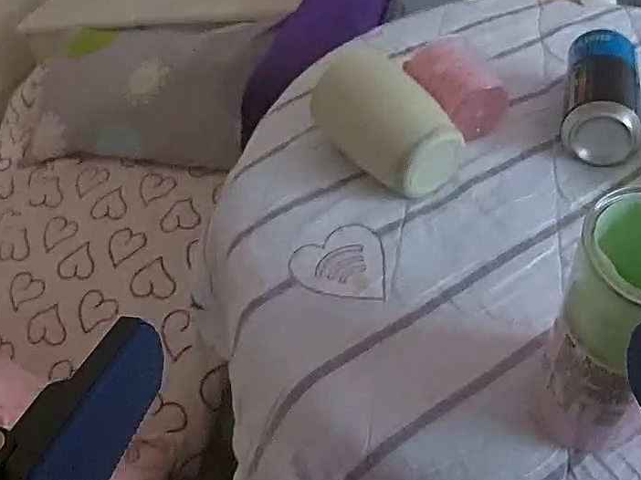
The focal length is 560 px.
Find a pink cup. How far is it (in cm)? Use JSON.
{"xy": [459, 87], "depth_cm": 42.9}
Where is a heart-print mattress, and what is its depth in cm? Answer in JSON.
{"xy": [57, 217], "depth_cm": 102.5}
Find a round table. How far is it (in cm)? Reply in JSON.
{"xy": [459, 354], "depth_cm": 31.0}
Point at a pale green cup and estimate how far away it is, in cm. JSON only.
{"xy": [391, 130], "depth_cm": 38.5}
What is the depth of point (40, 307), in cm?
85.9
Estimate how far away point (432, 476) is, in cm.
26.3
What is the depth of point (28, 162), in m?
1.165
